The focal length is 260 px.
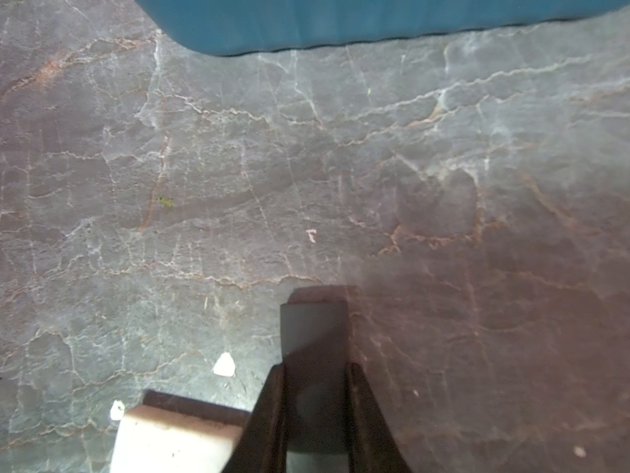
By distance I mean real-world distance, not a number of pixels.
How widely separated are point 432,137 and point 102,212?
150 millimetres

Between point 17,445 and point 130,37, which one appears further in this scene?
point 130,37

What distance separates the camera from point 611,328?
9.1 cm

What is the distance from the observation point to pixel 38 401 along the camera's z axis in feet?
0.377

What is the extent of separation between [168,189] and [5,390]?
0.107 meters

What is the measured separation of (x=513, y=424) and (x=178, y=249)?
0.141 meters

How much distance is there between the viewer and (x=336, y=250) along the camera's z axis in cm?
10.7

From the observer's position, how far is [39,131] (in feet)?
0.443

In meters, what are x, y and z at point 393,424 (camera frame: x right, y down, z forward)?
(0.028, 0.063, 0.096)

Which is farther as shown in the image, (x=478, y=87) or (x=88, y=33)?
(x=88, y=33)

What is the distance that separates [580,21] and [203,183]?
0.171 metres

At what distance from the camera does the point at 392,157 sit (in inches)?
4.29

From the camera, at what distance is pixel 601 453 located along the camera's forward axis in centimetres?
8.7

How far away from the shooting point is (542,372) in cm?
9.2

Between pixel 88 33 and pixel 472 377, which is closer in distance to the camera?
pixel 472 377

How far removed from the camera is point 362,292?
10.4 centimetres

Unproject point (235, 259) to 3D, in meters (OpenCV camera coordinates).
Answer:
(-0.033, 0.009, 0.112)

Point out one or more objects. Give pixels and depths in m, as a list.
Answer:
- white eraser [174,438]: 0.096 m
- dark grey eraser [312,324]: 0.094 m
